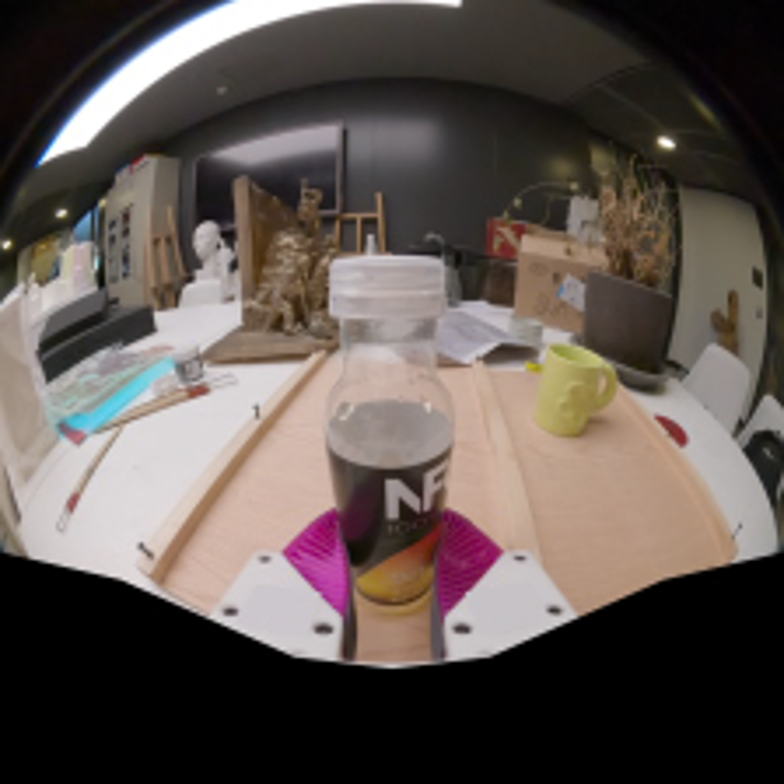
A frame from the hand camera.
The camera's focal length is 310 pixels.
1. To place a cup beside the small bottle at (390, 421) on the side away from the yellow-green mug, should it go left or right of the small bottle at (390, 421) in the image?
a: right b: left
b: left
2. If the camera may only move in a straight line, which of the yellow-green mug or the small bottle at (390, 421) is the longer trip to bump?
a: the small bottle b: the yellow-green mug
b: the yellow-green mug
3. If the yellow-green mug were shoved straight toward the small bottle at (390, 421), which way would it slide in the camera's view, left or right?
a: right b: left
b: left
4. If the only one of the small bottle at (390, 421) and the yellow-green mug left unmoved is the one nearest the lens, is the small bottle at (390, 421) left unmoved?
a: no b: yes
b: yes
